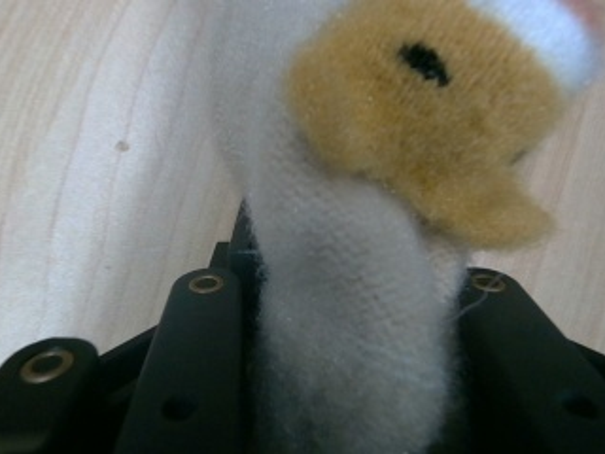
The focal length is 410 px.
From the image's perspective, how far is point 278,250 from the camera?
0.069m

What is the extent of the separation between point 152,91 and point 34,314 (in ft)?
0.272

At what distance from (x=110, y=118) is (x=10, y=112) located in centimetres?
3.3

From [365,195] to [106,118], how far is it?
11.3cm

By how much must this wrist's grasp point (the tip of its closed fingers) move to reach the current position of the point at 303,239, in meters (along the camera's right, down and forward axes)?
(-0.008, 0.000, -0.046)

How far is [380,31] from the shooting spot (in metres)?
0.061

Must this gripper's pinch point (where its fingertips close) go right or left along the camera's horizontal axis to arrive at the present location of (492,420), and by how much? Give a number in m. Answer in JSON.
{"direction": "right", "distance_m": 0.020}

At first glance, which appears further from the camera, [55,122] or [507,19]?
[55,122]

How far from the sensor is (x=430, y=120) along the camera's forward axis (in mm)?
61

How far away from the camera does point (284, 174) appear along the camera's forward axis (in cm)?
6.6

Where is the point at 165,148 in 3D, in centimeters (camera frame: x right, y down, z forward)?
(-4.7, -2.7, 14.0)

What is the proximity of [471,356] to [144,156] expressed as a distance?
0.117 meters

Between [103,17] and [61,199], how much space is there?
67mm

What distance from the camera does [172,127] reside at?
141mm

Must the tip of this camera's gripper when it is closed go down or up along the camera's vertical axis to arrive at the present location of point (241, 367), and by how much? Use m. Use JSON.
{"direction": "down", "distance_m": 0.019}

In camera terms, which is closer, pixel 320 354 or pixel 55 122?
pixel 320 354

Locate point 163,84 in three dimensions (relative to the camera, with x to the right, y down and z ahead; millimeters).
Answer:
(-49, -50, 143)

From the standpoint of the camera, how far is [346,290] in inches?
2.52

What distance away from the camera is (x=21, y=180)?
0.437ft

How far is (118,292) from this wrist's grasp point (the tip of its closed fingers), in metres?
0.073

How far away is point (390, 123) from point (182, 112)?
101 millimetres

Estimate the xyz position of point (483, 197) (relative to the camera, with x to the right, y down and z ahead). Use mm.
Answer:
(28, -5, 65)

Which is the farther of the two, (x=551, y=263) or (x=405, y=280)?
(x=551, y=263)

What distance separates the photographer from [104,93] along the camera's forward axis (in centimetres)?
14.1

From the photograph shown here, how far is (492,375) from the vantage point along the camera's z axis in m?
0.061
